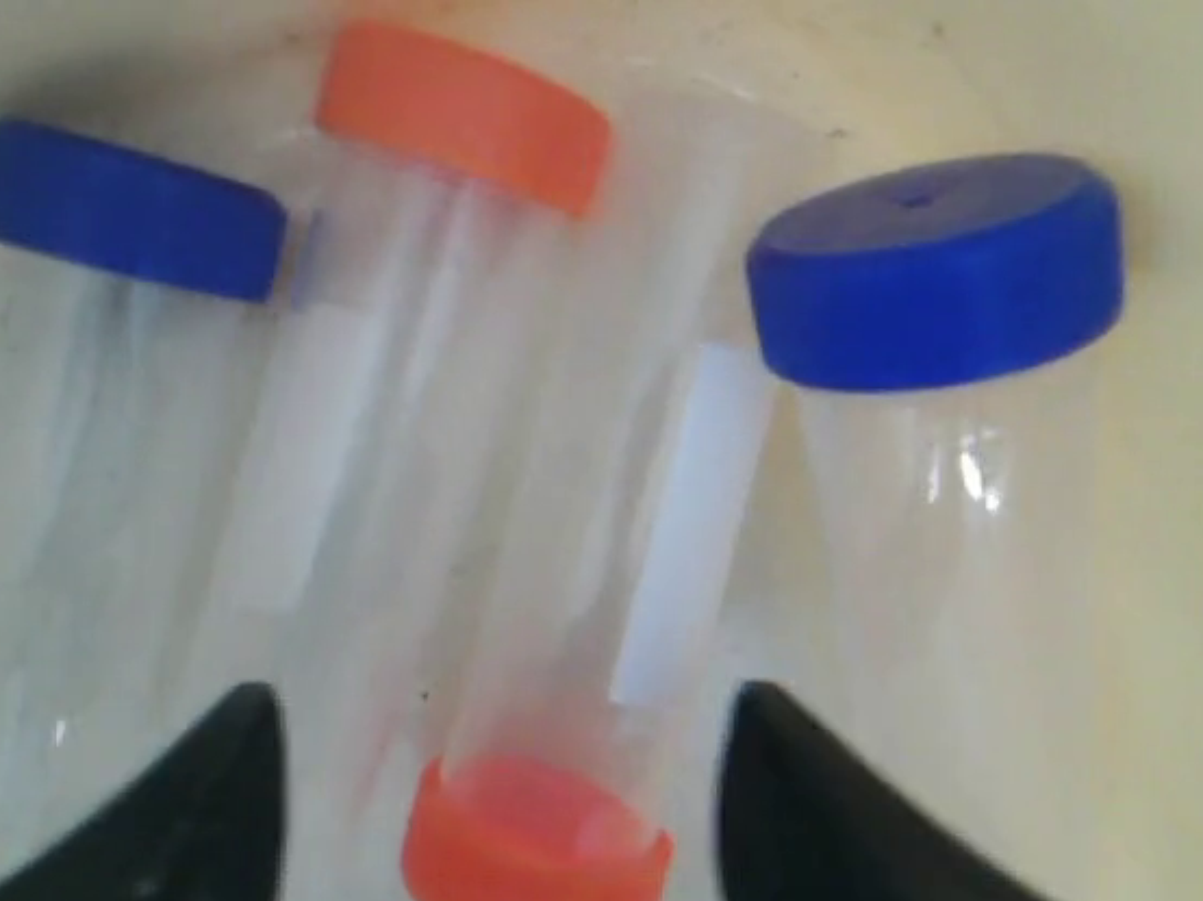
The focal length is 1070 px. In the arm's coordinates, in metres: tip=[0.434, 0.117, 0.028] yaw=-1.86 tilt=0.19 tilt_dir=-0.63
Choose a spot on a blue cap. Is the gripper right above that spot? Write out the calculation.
Blue cap: pixel (70, 196)
Spot straight below the gripper: (495, 678)
Gap right in the image ≈ -0.046 m
Gap up in the image ≈ 0.060 m
Image right, in the arm's axes = (cos(yaw), sin(yaw)) = (cos(-1.86), sin(-1.86)) = (-0.285, -0.958)
Image up, in the arm's axes = (-sin(yaw), cos(yaw)) = (0.958, -0.285)
Move = gap right · image right + gap up · image up = -0.046 · (-0.285, -0.958) + 0.060 · (0.958, -0.285) = (0.071, 0.027) m
New position = tip + move = (0.434, 0.117) + (0.071, 0.027) = (0.505, 0.144) m
Distance to move = √(0.071² + 0.027²) = 0.076 m
Lined up (within 0.02 m)? 0.076 ≥ 0.02, so no
